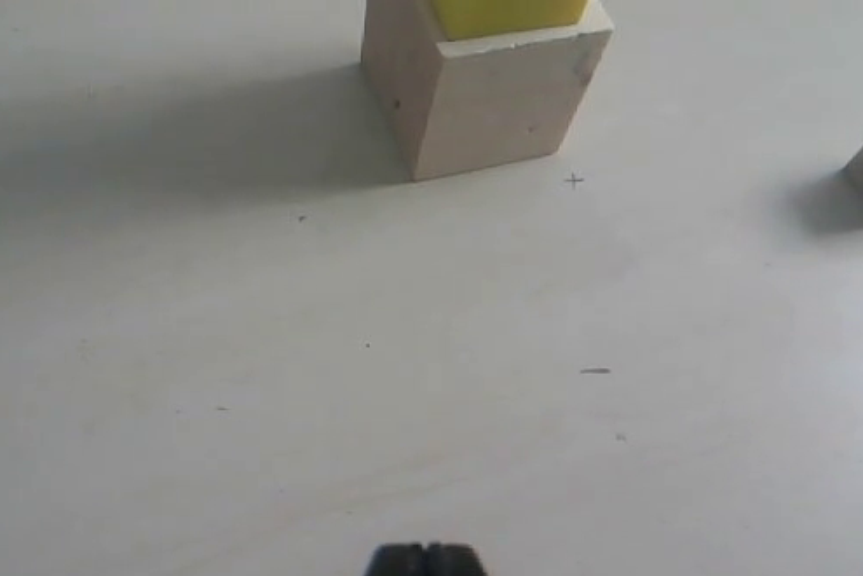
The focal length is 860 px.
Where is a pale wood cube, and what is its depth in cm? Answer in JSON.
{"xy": [480, 103], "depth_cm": 37.6}
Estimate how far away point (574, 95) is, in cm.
39.3
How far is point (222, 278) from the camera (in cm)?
37.3
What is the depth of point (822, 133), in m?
0.466
